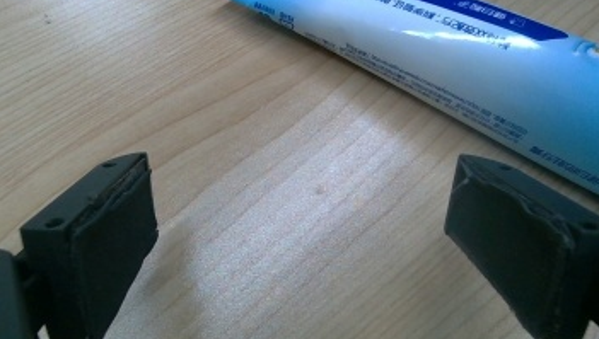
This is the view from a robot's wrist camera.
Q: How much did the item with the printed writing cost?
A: The photo doesn't show its price, so I can't tell.
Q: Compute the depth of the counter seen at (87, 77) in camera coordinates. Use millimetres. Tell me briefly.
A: Relative to the camera, the counter seen at (87, 77) sits at a depth of 141 millimetres.
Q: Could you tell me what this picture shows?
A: A blue and white tube with printed writing lies on a light wood-grain surface, with two dark gripper jaws in the foreground.
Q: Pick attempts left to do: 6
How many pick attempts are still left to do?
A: There are 6 pick attempts left to do.
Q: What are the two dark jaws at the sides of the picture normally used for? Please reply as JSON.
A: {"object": "gripper jaws", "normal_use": "grasping and holding objects"}
